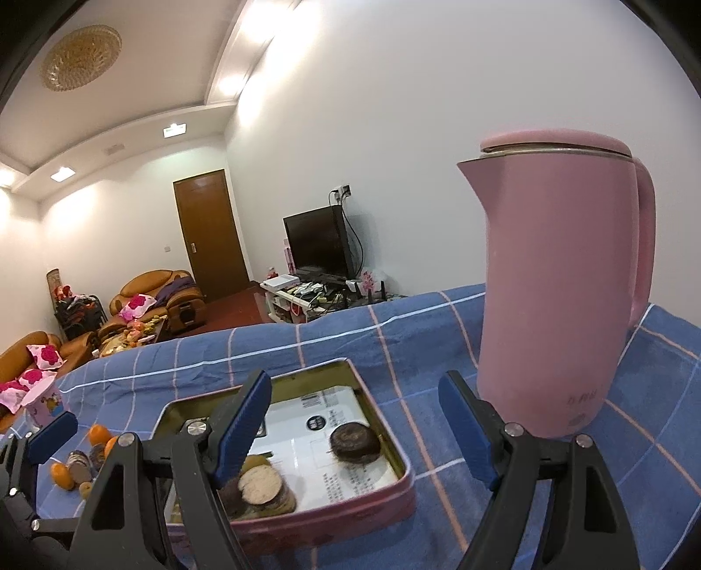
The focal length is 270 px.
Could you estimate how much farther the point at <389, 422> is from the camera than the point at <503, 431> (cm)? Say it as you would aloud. fifteen centimetres
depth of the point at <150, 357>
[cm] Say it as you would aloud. thirty-one centimetres
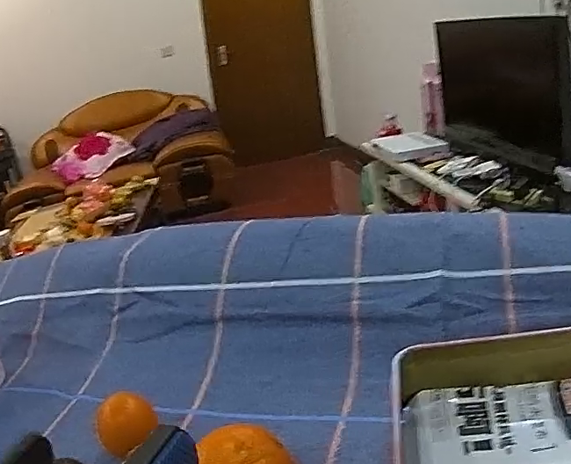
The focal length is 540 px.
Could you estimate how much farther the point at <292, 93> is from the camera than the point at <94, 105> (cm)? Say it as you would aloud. sixty centimetres
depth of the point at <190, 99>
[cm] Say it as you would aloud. three hundred eighty-nine centimetres
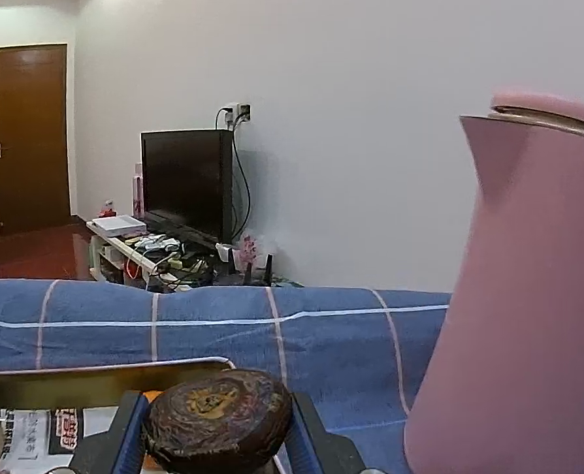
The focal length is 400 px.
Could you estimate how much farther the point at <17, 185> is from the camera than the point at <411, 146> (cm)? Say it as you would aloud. two hundred thirty-eight centimetres
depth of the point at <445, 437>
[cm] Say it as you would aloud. nineteen centimetres
